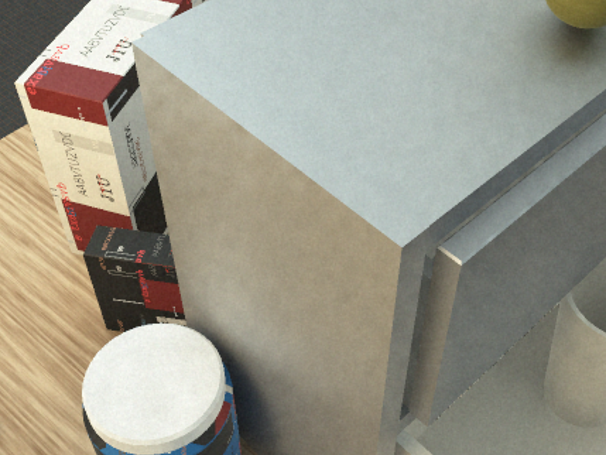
Question: Find the real distance, not the image one, between the point at column 129, row 308 and the point at column 41, row 327. Answer in metres. Leave out the unit.
Answer: 0.077

Question: camera to the box located at column 133, row 279 distance pls
Answer in metres. Leave out the unit.
Answer: 0.567

Question: Which is at less depth: the point at column 182, row 435 or the point at column 471, row 399?
Answer: point at column 182, row 435

Question: ok so the point at column 147, row 12 and the point at column 144, row 355, which one is further away from the camera in this shot
Answer: point at column 147, row 12

Question: Distance of the point at column 225, row 276 from the lens (metres)? Leave out the unit.
Answer: 0.425

Question: Given 1 meter, is the point at column 41, row 327 nearer the camera than that? Yes or no?
Answer: Yes.

Question: I want to know how far the point at column 129, row 308 is from the camera. Answer in metres. Leave out the unit.
Answer: 0.595

